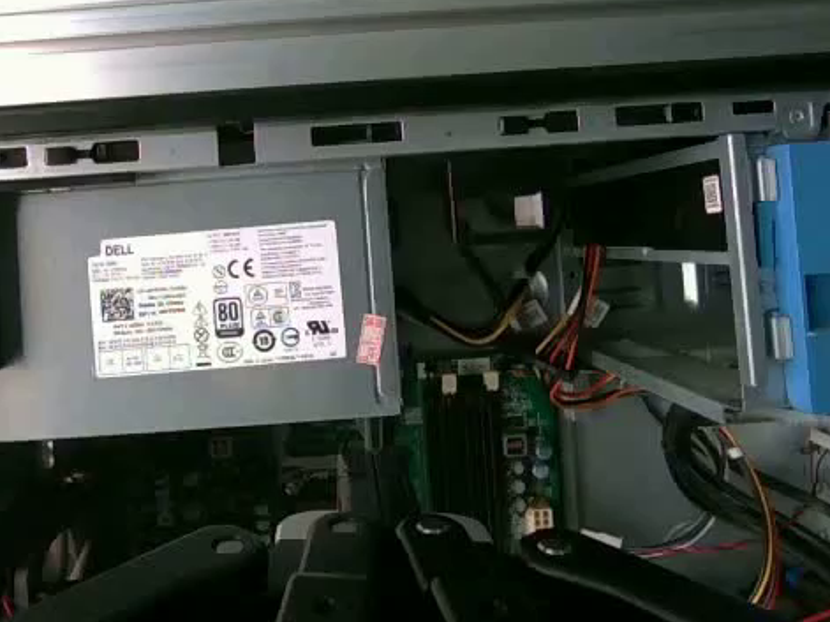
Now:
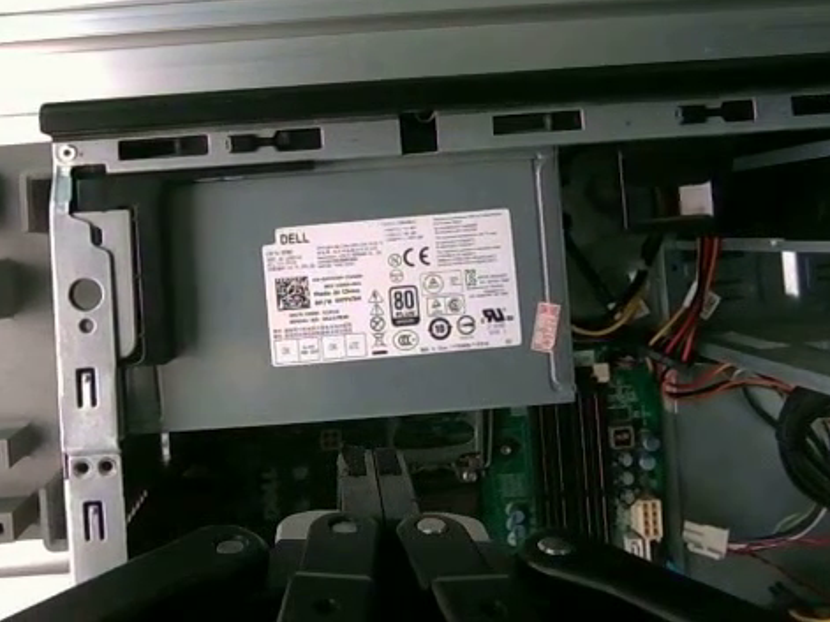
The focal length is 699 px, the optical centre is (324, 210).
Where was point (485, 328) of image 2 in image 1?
[310, 340]
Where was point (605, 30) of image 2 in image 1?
[507, 36]
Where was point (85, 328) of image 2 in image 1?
out of view
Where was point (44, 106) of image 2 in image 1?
out of view
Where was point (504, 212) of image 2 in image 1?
[330, 223]
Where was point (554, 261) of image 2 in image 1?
[380, 273]
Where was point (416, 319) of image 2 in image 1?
[240, 331]
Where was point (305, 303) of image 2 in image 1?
[130, 315]
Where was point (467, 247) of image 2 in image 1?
[292, 259]
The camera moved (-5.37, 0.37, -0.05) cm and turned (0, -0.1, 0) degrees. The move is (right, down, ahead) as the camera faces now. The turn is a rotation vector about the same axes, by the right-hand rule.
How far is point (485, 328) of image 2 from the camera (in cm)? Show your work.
In image 1: (310, 340)
Lens distortion: small
With the camera's turn undone = (310, 340) rotated by (0, 0.1, 0) degrees = (311, 340)
Shift in x = 311 - 485 = -174 px
Pixels from centre = 311 - 324 = -13 px
Depth = (focal length × move right - pixels from centre × move ahead) / shift = (699 × (-5.37) - (-13) × (-0.05)) / (-174) = (-3753.63 - 0.65) / (-174) = -3754.28 / (-174) = 21.6 cm
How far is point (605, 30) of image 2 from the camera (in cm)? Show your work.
In image 1: (507, 36)
Lens distortion: small
With the camera's turn undone = (507, 36) rotated by (0, 0.1, 0) degrees = (508, 36)
Shift in x = 508 - 605 = -97 px
Pixels from centre = 508 - 324 = 184 px
Depth = (focal length × move right - pixels from centre × move ahead) / shift = (699 × (-5.37) - 184 × (-0.05)) / (-97) = (-3753.63 - (-9.2)) / (-97) = -3744.43 / (-97) = 38.6 cm
